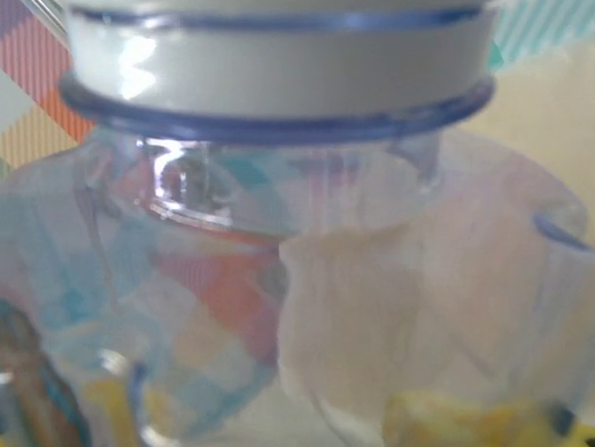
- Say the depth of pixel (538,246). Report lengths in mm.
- It's roughly 189 mm from the lens.
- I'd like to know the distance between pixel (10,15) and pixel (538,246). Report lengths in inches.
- I'd say 26.5 in.
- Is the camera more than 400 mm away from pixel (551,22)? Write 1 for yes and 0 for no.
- 0
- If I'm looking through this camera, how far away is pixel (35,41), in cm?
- About 58.9 cm.
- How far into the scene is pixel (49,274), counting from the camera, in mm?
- Approximately 141 mm.
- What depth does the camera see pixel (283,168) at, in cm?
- It's about 16.8 cm away.
